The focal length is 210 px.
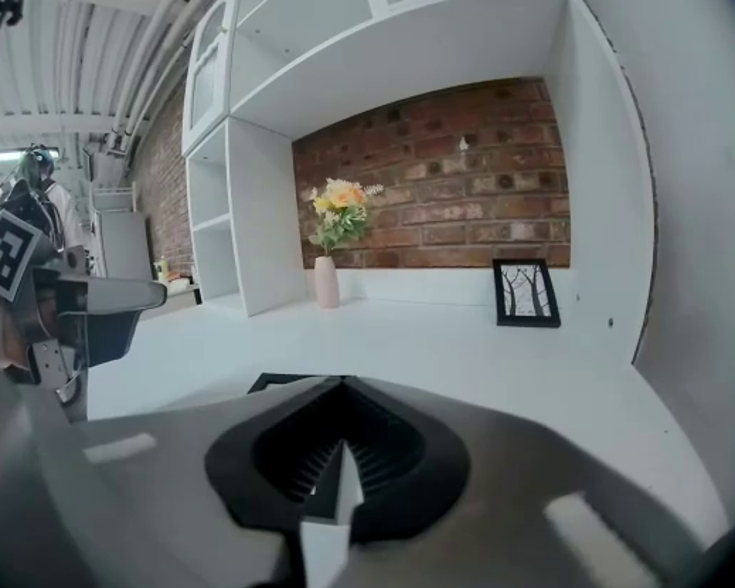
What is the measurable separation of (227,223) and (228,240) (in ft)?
0.649

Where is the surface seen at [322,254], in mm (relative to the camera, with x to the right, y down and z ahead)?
(-153, -134, 702)

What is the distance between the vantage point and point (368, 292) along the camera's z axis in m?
0.570

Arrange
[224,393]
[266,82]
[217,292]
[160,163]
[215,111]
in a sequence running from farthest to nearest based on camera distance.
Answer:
1. [160,163]
2. [217,292]
3. [215,111]
4. [266,82]
5. [224,393]

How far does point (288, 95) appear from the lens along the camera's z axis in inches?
12.73

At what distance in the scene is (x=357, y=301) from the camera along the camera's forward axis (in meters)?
0.560

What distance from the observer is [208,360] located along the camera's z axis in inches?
11.41

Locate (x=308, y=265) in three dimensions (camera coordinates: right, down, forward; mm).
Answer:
(-212, -100, 736)

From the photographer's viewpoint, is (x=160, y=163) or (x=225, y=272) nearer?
(x=225, y=272)

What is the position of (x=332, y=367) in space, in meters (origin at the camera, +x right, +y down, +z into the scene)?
(-0.047, 0.102, 0.287)

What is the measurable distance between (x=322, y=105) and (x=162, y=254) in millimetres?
2186

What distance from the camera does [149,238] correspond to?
1.625 m

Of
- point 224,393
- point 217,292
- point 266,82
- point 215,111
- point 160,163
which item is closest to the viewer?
point 224,393

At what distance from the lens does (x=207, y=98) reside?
351mm

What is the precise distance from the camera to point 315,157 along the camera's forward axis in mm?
608

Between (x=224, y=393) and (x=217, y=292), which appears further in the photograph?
(x=217, y=292)

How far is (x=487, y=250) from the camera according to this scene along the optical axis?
1.643 ft

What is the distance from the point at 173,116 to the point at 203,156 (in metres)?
1.533

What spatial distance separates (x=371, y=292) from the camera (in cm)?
56.7

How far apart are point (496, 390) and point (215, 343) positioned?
44.6cm

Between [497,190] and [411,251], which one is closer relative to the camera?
[497,190]

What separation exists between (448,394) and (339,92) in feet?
1.911

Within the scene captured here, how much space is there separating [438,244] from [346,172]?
350mm
